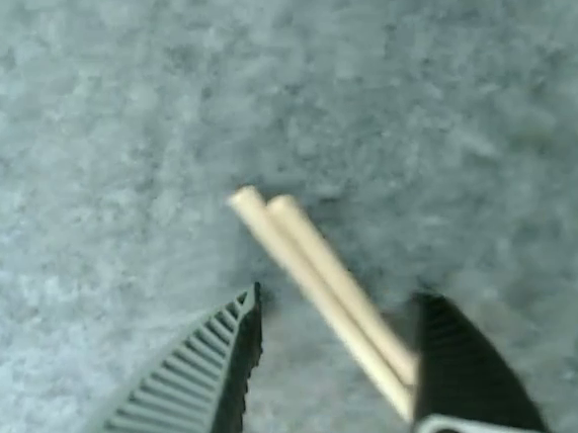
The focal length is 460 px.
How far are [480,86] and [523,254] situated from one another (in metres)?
0.044

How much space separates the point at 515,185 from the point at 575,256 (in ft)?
0.085

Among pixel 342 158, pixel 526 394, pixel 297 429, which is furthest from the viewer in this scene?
pixel 297 429

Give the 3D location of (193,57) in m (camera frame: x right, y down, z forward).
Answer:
(-0.020, -0.033, 0.097)

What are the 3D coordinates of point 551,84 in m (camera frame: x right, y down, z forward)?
(0.057, -0.029, 0.099)

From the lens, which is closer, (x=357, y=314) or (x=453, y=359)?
(x=453, y=359)

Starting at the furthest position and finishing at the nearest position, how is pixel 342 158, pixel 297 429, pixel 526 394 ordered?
pixel 297 429, pixel 342 158, pixel 526 394

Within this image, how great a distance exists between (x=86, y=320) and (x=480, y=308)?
0.337 feet

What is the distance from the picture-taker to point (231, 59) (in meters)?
0.097

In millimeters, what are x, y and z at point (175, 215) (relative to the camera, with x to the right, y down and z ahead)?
(-27, 0, 110)

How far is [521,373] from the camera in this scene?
0.413 ft

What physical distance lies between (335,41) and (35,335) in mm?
105

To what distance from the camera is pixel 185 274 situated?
0.116 metres

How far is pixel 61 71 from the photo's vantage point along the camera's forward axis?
98 millimetres

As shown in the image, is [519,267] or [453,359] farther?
[519,267]

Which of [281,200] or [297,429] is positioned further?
[297,429]

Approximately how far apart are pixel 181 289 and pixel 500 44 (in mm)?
93

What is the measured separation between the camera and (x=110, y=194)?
4.26 inches

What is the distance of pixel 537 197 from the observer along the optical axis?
10.8 cm

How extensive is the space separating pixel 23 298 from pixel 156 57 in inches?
2.77

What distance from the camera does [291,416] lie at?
131 millimetres

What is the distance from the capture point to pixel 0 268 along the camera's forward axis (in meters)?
0.115

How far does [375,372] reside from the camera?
0.123 metres
